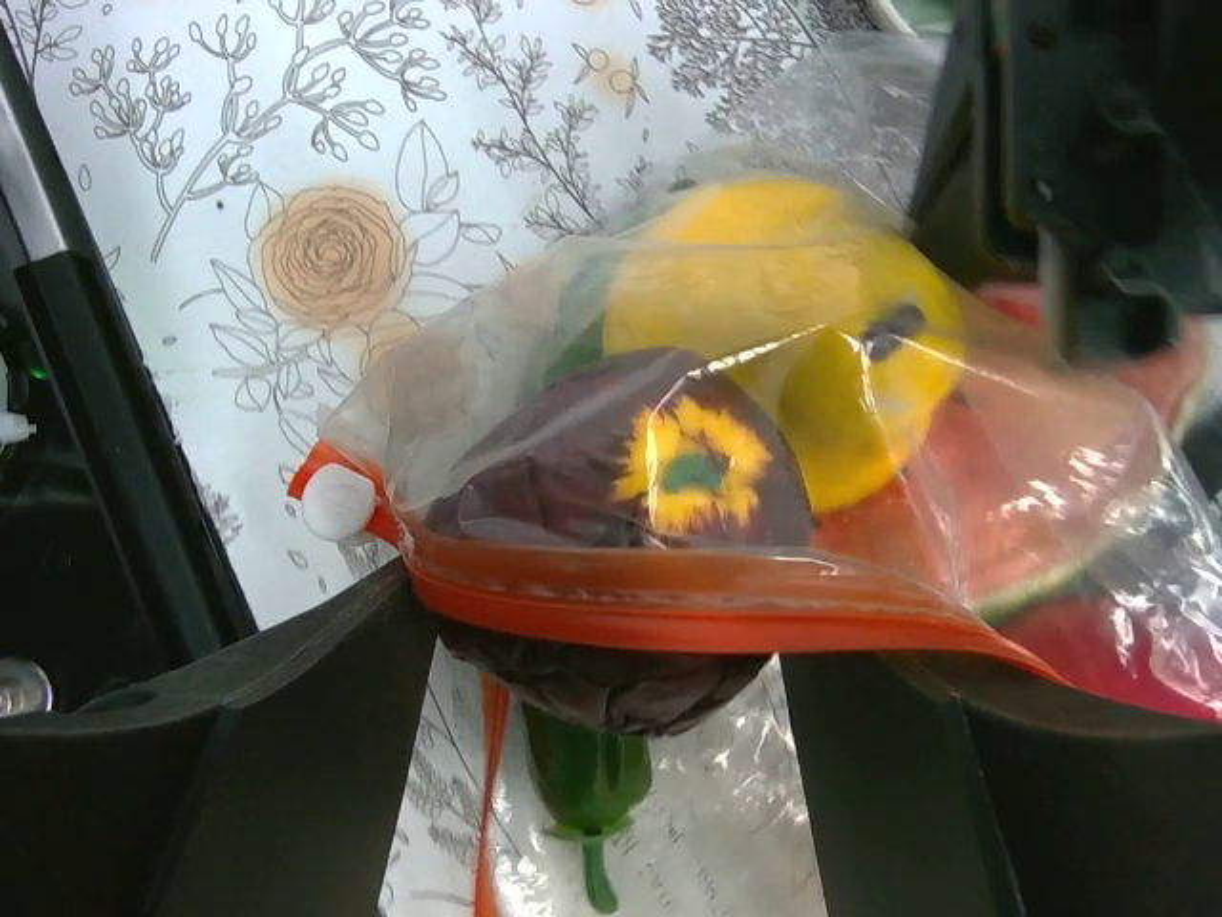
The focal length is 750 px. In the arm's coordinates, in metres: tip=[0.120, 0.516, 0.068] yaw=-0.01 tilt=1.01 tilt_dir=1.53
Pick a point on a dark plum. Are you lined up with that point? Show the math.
Dark plum: pixel (611, 476)
Going straight down, the gripper lands at: (604, 563)
Gap right in the image ≈ 0.000 m
Gap up in the image ≈ 0.012 m
Image right, in the arm's axes = (cos(yaw), sin(yaw)) = (cos(-0.01), sin(-0.01)) = (1.000, -0.010)
Image up, in the arm's axes = (-sin(yaw), cos(yaw)) = (0.010, 1.000)
Move = gap right * image right + gap up * image up = 0.000 * (1.000, -0.010) + 0.012 * (0.010, 1.000) = (0.000, 0.012) m
Goal = tip + move = (0.120, 0.516) + (0.000, 0.012) = (0.120, 0.528) m
Distance to move = sqrt(0.000^2 + 0.012^2) = 0.012 m
Lined up (within 0.02 m)? 0.012 < 0.02, so yes
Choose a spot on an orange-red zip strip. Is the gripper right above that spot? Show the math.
Orange-red zip strip: pixel (707, 602)
Going straight down, the gripper lands at: (604, 563)
Gap right in the image ≈ 0.011 m
Gap up in the image ≈ -0.006 m
Image right, in the arm's axes = (cos(yaw), sin(yaw)) = (cos(-0.01), sin(-0.01)) = (1.000, -0.010)
Image up, in the arm's axes = (-sin(yaw), cos(yaw)) = (0.010, 1.000)
Move = gap right * image right + gap up * image up = 0.011 * (1.000, -0.010) + (-0.006) * (0.010, 1.000) = (0.011, -0.006) m
Goal = tip + move = (0.120, 0.516) + (0.011, -0.006) = (0.131, 0.510) m
Distance to move = sqrt(0.011^2 + (-0.006)^2) = 0.013 m
Lined up (within 0.02 m)? 0.013 < 0.02, so yes
